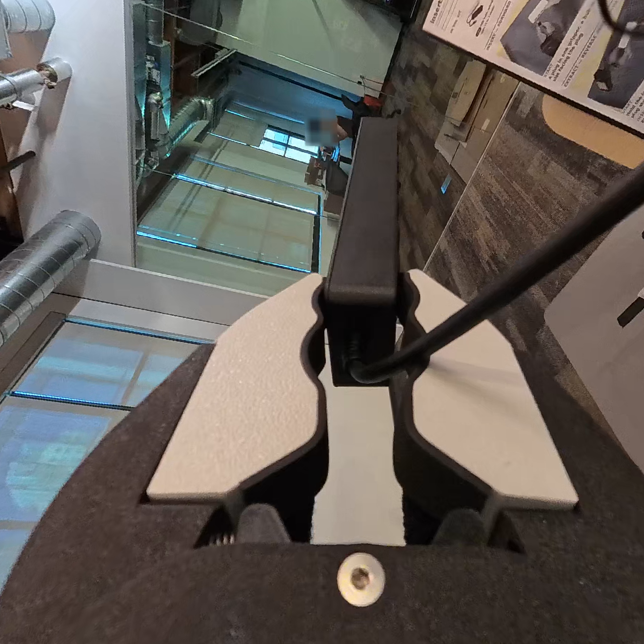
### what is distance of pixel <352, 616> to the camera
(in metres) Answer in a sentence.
Looking through the camera, pixel <352, 616> is about 0.048 m away.

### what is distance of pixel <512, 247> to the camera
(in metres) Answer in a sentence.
Looking through the camera, pixel <512, 247> is about 2.231 m away.

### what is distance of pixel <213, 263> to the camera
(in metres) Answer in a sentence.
Looking through the camera, pixel <213, 263> is about 3.661 m away.

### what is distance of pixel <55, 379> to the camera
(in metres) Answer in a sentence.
Looking through the camera, pixel <55, 379> is about 3.052 m away.

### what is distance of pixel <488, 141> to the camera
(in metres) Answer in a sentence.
Looking through the camera, pixel <488, 141> is about 2.740 m away.

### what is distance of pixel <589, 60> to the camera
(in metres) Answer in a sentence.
Looking through the camera, pixel <589, 60> is about 0.465 m away.

